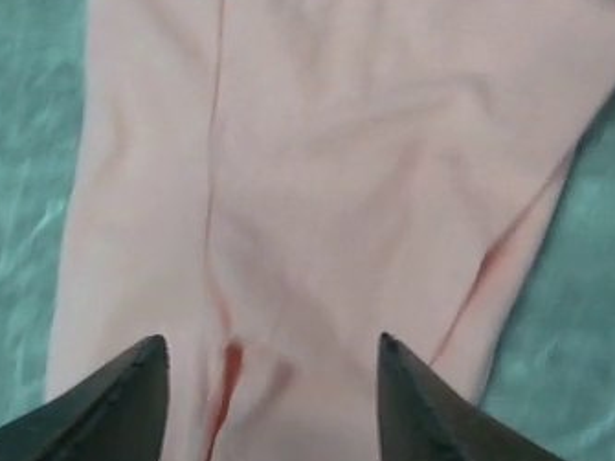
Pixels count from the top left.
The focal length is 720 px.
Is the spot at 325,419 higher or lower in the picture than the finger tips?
lower
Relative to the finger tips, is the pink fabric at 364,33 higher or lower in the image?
higher
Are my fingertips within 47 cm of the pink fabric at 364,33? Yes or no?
yes
